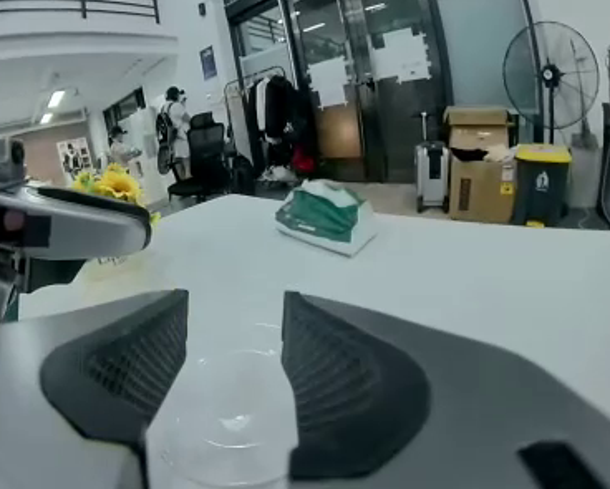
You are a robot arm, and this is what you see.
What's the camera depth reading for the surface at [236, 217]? Somewhere near 0.57 metres.
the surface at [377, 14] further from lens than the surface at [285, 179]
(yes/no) no
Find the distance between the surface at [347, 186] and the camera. It's about 3.01 metres away.
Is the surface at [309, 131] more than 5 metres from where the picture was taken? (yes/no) no
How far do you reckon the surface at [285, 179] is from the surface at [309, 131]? Close to 0.66 metres.
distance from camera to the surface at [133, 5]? It's 2.01 metres away.
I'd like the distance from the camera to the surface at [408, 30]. About 1.90 metres from the camera.
